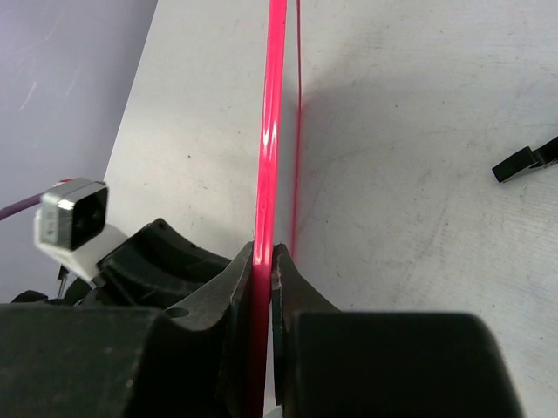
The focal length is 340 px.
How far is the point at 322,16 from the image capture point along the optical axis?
15.99 inches

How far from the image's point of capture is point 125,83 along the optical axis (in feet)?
2.31

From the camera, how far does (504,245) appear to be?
26.7cm

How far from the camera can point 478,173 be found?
284mm

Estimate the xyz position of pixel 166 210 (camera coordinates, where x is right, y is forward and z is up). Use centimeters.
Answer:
(-18.0, 54.6, 0.6)

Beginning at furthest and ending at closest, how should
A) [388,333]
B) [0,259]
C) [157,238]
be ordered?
[0,259]
[157,238]
[388,333]

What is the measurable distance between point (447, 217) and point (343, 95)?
6.78 inches

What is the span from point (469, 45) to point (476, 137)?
0.09 meters

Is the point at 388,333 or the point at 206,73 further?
the point at 206,73

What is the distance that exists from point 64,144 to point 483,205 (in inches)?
27.97

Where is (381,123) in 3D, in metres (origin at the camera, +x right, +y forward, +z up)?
(0.103, 0.343, 0.092)

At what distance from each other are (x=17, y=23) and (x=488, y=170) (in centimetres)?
71.4

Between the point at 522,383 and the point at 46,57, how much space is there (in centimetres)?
79.1

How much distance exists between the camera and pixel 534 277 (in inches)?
9.94

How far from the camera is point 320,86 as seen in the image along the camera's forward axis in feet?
1.29

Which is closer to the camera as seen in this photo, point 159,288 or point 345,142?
point 159,288

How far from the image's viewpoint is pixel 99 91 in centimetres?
67.4

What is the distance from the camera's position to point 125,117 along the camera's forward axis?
0.67 metres

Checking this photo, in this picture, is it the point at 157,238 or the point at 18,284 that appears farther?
the point at 18,284

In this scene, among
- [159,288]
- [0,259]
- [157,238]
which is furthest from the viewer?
[0,259]

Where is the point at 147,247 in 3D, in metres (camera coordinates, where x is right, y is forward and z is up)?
(-0.104, 0.271, -0.027)

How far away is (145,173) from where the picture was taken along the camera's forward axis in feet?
1.97

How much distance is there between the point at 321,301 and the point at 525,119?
0.28 m
